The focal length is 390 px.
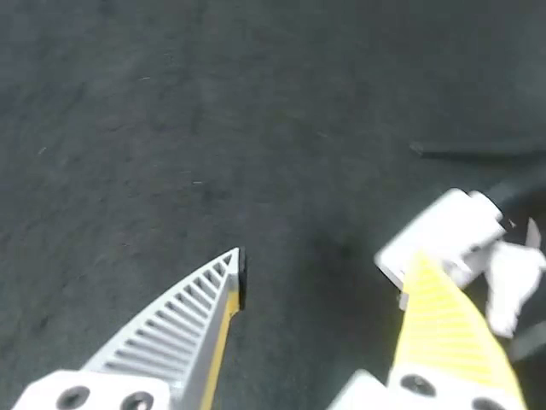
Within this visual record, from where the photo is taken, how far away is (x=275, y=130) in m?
0.202

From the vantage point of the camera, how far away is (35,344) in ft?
0.586

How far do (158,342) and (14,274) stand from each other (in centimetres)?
13.8

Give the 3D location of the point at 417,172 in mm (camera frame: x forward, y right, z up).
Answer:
(196, 77, 14)

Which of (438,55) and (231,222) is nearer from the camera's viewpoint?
(231,222)

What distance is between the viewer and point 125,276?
0.185m

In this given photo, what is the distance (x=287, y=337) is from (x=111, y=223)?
0.101 m

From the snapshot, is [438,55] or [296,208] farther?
[438,55]

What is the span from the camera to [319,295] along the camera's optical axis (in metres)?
0.182

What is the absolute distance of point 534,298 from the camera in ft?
0.593

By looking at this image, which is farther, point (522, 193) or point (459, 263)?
point (522, 193)

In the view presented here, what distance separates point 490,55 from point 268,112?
0.415 feet

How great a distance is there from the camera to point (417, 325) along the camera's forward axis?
8.7 centimetres

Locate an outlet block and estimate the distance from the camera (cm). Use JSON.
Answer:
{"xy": [444, 235], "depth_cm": 17.3}

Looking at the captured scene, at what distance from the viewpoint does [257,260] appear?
0.186 m

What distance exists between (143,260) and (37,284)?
51 millimetres

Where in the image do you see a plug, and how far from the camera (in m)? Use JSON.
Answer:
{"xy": [512, 283], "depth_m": 0.174}

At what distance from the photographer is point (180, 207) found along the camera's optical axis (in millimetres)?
192

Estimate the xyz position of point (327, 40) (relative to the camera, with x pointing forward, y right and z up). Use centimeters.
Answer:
(21.6, 3.5, 8.9)
